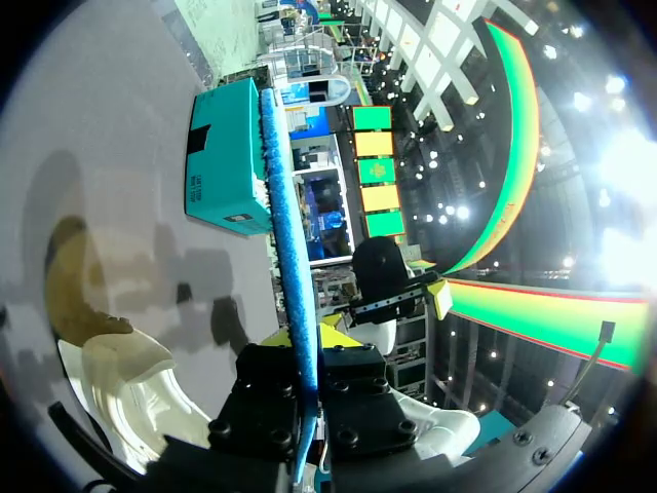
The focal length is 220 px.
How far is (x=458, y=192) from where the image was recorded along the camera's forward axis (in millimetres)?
4884

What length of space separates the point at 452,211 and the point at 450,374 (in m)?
4.991

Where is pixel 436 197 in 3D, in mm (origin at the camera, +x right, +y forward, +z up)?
(3486, 5783, 1449)

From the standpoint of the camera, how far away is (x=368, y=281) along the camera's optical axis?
0.885ft

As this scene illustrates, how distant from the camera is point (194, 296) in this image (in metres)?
0.338

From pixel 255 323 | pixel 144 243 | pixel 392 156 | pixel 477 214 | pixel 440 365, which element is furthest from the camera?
pixel 392 156

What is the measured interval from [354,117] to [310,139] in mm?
1645

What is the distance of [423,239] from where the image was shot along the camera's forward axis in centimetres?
652.6

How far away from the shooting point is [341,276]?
251.9cm

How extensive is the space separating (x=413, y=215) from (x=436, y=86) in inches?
166.49

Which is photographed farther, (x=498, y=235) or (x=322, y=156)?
(x=322, y=156)

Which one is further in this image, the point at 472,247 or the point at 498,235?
the point at 472,247

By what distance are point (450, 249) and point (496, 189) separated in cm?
230.5

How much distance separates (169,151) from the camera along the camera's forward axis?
0.286 m

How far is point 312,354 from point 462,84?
5936 mm

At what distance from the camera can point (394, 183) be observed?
6.956 metres

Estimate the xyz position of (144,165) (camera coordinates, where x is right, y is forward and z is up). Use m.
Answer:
(-0.258, 0.222, 0.117)

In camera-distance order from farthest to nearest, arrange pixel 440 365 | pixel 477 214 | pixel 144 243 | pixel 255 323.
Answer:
pixel 440 365 → pixel 477 214 → pixel 255 323 → pixel 144 243

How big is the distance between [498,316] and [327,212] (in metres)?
5.355

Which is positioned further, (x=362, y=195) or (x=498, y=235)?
(x=362, y=195)

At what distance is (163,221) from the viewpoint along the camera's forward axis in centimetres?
27.4

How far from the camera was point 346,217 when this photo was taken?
21.197ft

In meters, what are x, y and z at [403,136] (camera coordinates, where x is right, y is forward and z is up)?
(2.872, 6.464, 3.804)
